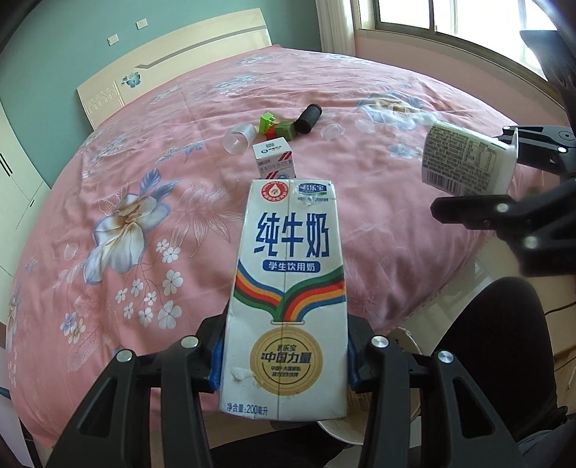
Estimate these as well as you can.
Give the 3D distance separating pixel (x=403, y=66) and pixel (x=253, y=73). Tell me briefly. Answer: Approximately 1.161 m.
How far back from the lens is pixel (x=178, y=353)? Tell me briefly. Answer: That's 0.065 m.
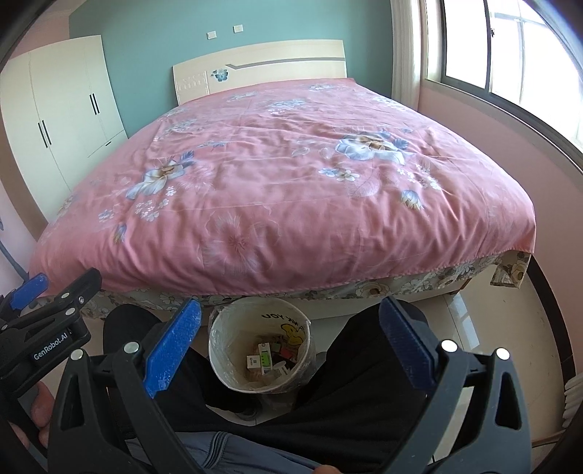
Give the 3D distance separating pixel (x=145, y=187) and pixel (x=256, y=49). Tell me briefly. Answer: Approximately 2.011 m.
How far back from the lens is pixel (x=272, y=58)? Tell me briefly. Answer: That's 1.668 m.
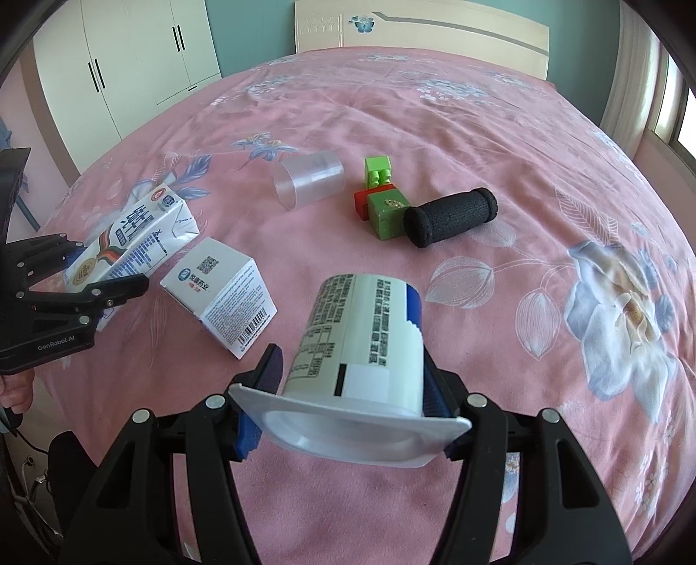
Give the 3D distance separating pixel (x=255, y=307) and pixel (x=428, y=328). Tell me briefly. Answer: Approximately 0.107 m.
How far back from the lens is pixel (x=436, y=137)? Tell me briefly. Answer: That's 0.322 m.
